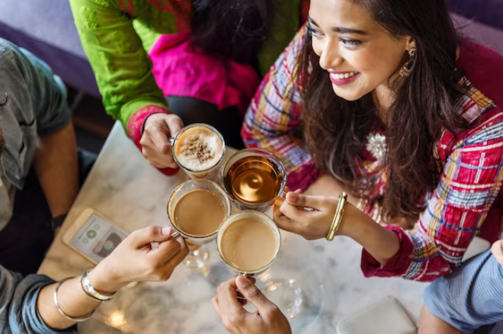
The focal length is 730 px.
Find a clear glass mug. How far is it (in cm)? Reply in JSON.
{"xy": [193, 239], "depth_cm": 109.9}
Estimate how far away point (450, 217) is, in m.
1.18
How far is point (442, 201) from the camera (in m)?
1.19
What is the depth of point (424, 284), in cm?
122.1
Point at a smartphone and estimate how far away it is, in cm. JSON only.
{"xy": [94, 236], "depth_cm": 122.9}
